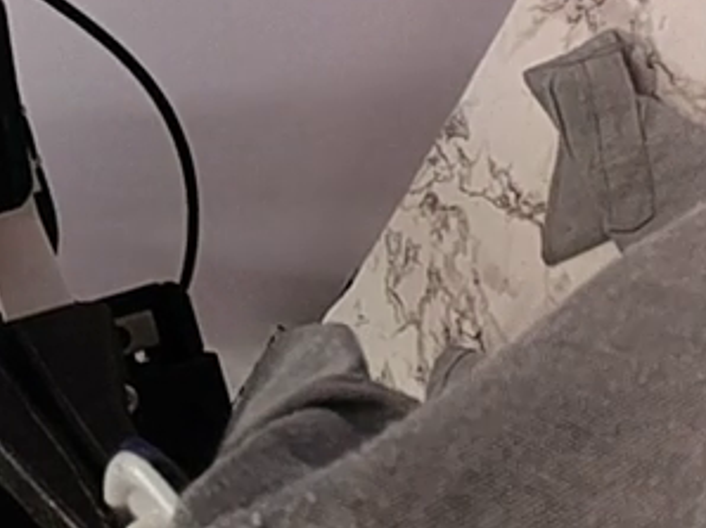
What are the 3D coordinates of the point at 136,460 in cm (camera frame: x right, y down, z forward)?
(-2.7, 2.6, 10.0)

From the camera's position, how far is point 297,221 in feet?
2.181

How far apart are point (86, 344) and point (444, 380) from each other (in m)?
0.317

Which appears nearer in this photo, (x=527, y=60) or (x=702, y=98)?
(x=702, y=98)

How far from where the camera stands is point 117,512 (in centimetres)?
10.2

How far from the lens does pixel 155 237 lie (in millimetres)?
650

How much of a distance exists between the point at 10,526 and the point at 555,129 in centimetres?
36.4

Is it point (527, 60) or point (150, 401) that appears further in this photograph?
point (527, 60)

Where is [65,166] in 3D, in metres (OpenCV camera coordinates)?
(-0.224, -0.076, 0.608)

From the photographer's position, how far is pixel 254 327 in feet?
2.314

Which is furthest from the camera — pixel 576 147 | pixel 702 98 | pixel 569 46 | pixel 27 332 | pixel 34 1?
pixel 34 1

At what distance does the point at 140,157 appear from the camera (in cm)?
61.5

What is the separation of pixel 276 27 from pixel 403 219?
0.563 ft

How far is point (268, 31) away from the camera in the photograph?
589 millimetres

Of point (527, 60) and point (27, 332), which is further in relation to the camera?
point (527, 60)

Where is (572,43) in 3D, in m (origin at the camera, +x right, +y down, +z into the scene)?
(0.129, -0.124, 0.452)

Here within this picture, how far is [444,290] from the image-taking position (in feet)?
1.595

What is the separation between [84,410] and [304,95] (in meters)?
0.512

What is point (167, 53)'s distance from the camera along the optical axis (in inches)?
22.95

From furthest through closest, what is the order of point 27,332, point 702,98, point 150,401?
1. point 702,98
2. point 150,401
3. point 27,332

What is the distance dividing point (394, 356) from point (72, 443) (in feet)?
1.303

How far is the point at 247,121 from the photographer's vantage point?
0.618 meters

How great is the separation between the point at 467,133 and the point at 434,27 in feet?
0.410
